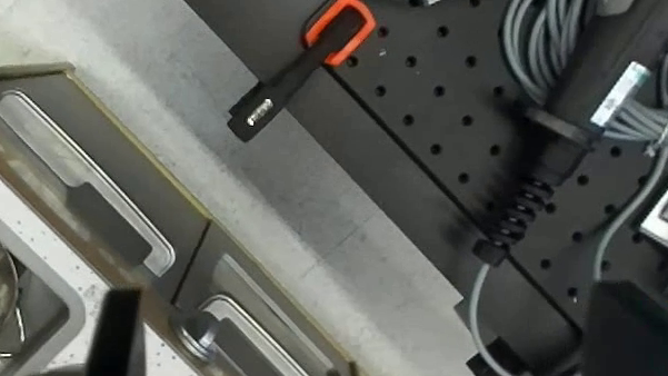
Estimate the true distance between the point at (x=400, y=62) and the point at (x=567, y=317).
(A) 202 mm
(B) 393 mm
A
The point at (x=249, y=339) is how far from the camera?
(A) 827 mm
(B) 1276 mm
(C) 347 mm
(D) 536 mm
A
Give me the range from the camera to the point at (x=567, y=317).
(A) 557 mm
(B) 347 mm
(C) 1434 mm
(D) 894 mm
A
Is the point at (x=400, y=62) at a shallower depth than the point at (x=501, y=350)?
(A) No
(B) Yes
B
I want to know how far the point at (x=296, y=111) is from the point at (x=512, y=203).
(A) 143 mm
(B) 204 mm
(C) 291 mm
A
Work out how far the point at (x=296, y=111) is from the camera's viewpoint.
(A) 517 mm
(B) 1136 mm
A
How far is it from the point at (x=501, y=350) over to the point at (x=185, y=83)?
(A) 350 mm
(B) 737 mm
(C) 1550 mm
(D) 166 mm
B
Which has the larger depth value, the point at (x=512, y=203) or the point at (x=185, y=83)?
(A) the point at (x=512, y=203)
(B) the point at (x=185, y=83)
B
